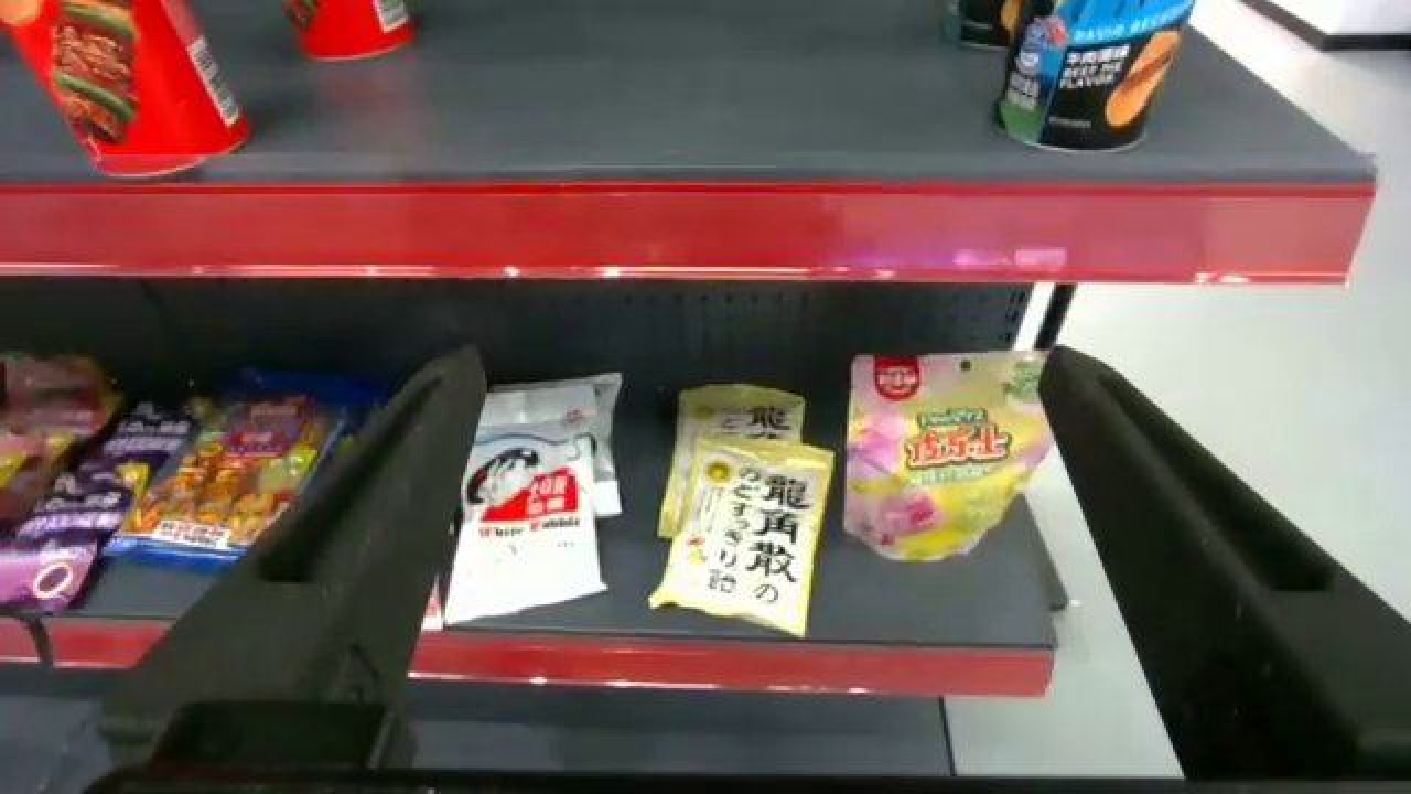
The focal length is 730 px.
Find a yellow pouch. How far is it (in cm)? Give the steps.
Pixel: (741, 554)
Edge pixels: (683, 517), (817, 543)
Span in pixels = sqrt((817 - 683)^2 + (543 - 517)^2) = 136 px
True span: about 12.2 cm
Depth = focal length * true span / span in pixels = 730 * 12.2 / 136 = 65.5 cm
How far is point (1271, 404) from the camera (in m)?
1.447
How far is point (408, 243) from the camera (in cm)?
31.5
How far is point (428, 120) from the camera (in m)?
0.351
